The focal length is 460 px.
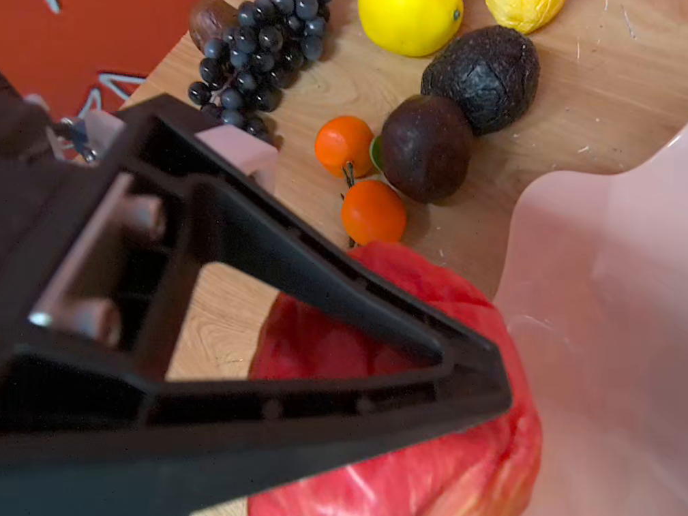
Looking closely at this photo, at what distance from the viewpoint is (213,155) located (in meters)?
0.088

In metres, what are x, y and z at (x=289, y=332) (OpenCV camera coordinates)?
(-0.011, 0.015, 0.098)

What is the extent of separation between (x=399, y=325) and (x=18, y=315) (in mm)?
56

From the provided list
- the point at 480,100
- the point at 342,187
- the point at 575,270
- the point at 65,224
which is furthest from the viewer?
the point at 342,187

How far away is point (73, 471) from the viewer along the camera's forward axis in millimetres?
46

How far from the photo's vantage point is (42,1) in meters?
0.492

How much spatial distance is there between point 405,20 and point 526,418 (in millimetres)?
318

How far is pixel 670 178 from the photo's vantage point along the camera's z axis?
0.691 feet

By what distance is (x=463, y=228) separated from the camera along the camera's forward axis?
0.298 meters

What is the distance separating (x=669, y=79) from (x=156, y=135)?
0.328m

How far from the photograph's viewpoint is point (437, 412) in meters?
0.073

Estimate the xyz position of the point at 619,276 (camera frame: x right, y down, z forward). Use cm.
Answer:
(14.3, 0.9, 22.3)

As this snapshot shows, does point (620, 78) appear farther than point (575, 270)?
Yes

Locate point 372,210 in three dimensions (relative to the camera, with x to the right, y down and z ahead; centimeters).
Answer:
(1.9, -2.6, 28.9)

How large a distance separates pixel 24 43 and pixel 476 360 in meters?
0.561

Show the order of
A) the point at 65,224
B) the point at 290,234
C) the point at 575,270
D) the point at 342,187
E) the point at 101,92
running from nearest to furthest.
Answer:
the point at 65,224, the point at 290,234, the point at 575,270, the point at 342,187, the point at 101,92

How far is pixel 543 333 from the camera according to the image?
8.50 inches

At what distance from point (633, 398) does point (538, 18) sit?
253 millimetres

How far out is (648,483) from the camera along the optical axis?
0.191 meters

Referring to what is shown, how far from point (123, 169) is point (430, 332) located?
56 mm

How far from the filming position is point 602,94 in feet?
0.992

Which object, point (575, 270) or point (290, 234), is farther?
point (575, 270)

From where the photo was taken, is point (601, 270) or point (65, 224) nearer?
point (65, 224)
